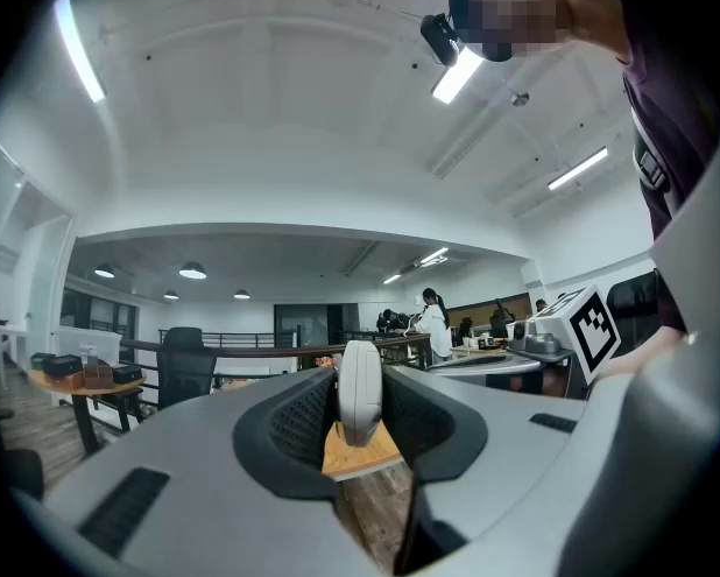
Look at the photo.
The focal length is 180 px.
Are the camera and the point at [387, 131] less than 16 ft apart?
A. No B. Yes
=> B
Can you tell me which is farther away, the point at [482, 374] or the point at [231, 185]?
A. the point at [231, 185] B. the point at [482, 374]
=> A
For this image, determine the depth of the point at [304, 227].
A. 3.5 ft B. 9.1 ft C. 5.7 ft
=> C
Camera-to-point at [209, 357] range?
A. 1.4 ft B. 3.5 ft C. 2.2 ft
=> B
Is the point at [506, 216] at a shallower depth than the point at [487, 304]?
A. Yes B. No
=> A
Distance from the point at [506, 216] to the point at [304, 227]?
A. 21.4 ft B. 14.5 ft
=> B
